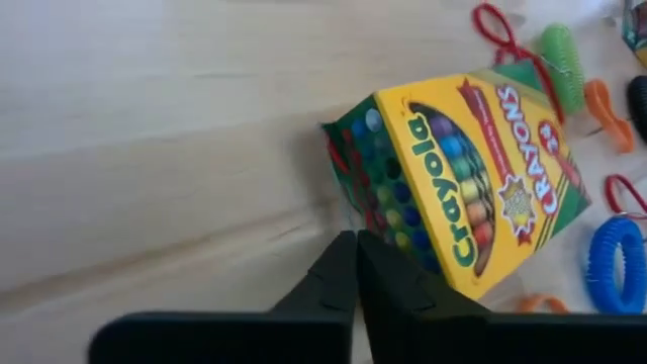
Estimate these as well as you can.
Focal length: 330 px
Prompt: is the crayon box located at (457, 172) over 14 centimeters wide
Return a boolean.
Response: False

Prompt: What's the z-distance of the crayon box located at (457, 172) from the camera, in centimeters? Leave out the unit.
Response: 10.6

